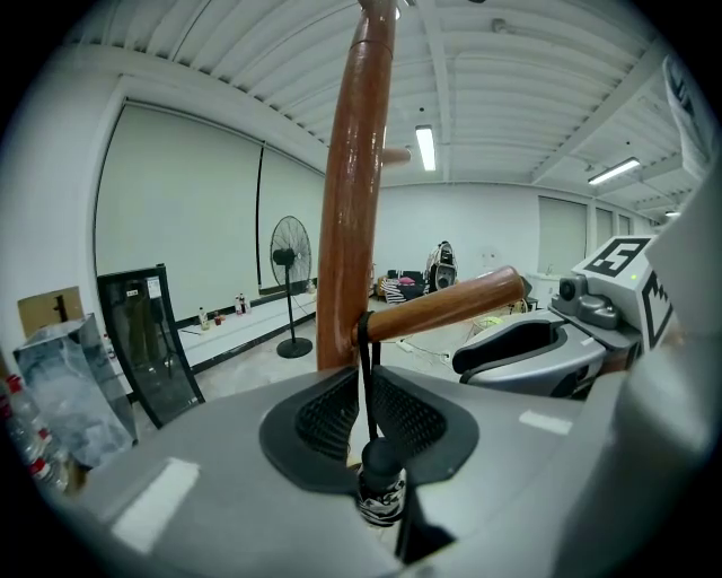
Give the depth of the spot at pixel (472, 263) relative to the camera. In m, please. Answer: 3.1 m
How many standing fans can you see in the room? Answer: Just one
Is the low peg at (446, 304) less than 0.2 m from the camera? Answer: yes
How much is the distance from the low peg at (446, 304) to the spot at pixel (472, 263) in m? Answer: 3.8 m
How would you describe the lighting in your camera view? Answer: The room is evenly lit by white ceiling lights, with dark corners around the edge of the fisheye view.
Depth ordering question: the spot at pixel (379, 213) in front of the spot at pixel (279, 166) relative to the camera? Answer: no
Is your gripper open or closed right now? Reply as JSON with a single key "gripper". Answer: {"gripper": "open"}
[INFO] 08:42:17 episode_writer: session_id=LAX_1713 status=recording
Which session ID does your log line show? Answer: LAX_1713
